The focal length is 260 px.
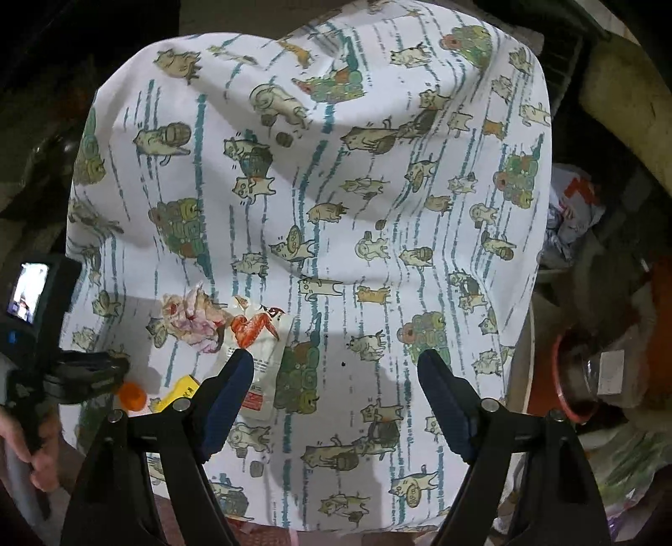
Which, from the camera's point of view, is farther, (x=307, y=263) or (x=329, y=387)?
(x=307, y=263)

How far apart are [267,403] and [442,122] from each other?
0.317 m

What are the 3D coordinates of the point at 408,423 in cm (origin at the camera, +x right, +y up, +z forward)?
(7.2, -14.2, 22.6)

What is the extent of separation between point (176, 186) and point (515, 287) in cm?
41.7

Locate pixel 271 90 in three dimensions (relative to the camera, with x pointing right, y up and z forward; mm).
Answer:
(-43, 128, 133)

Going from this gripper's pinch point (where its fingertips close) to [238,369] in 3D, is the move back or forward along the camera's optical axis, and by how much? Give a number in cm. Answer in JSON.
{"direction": "back", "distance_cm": 3.1}

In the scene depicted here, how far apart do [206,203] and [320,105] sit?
0.406 feet

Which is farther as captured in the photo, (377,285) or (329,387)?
(377,285)

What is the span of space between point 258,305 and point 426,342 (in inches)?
7.61

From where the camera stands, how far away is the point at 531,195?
257 mm

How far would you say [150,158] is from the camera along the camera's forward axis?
14.4cm

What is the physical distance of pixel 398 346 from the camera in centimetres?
27.6

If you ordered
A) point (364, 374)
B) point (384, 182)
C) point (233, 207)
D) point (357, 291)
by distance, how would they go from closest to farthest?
1. point (233, 207)
2. point (384, 182)
3. point (364, 374)
4. point (357, 291)

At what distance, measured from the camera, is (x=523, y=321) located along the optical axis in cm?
31.2

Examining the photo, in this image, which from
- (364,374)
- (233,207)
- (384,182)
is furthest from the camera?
(364,374)

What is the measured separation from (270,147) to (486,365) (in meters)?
0.328

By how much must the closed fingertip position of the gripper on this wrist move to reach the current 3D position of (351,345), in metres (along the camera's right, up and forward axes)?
(0.015, -0.030, 0.142)

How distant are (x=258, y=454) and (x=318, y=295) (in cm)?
18.7

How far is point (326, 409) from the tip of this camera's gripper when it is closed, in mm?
131

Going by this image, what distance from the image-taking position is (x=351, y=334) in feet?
0.914

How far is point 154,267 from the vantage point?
0.252 m

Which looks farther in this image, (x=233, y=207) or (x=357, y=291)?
(x=357, y=291)

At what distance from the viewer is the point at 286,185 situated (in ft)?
0.733

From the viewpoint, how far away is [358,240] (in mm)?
295

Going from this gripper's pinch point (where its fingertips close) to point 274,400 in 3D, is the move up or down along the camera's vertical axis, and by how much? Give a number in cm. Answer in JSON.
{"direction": "down", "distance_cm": 7.6}

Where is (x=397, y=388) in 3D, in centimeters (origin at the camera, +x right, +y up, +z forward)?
(6.4, -11.0, 24.8)

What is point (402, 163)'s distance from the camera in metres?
0.217
